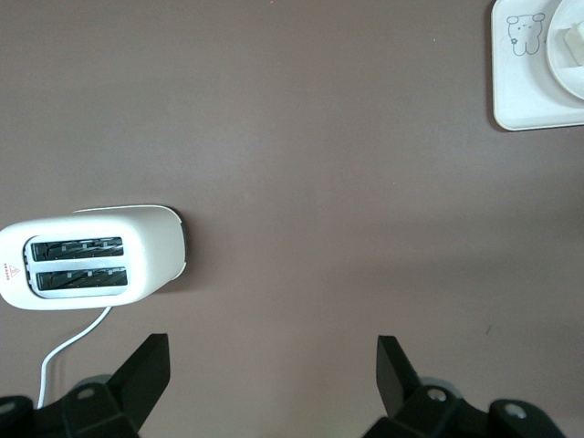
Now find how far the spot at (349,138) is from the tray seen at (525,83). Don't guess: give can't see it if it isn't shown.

30.1 centimetres

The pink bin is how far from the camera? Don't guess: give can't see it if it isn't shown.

can't see it

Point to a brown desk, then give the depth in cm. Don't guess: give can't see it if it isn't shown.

(328,165), 60.9 centimetres

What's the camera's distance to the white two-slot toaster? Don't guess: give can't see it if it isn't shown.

50.1 centimetres

